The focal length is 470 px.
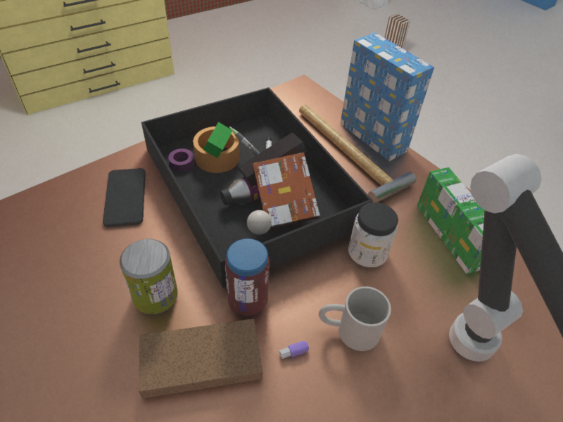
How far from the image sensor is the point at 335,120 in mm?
1134

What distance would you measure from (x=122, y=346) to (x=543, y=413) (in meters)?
0.632

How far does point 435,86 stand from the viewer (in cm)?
267.8

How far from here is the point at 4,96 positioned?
243.9cm

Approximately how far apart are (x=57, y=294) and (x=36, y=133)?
1742mm

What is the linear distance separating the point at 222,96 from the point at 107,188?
1685 mm

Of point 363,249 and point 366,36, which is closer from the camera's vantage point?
point 363,249

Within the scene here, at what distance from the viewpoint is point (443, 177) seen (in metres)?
0.874

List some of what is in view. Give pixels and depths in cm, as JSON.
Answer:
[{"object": "box", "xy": [454, 216], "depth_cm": 84.4}, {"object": "hammer", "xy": [361, 159], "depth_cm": 100.9}, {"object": "phone", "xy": [124, 197], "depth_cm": 92.3}]

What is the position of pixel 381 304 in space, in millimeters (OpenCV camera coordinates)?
(155, 144, 729)

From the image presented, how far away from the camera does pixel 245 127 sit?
109.6 centimetres

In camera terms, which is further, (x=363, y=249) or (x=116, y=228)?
(x=116, y=228)

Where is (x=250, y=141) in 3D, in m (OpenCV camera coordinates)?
(-0.070, -0.156, 1.063)

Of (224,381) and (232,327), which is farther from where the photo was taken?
(232,327)

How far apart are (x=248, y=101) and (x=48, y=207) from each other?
477 millimetres

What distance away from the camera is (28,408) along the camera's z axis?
65.9cm

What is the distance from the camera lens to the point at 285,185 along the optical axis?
2.832ft

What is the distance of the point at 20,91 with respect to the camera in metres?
2.237
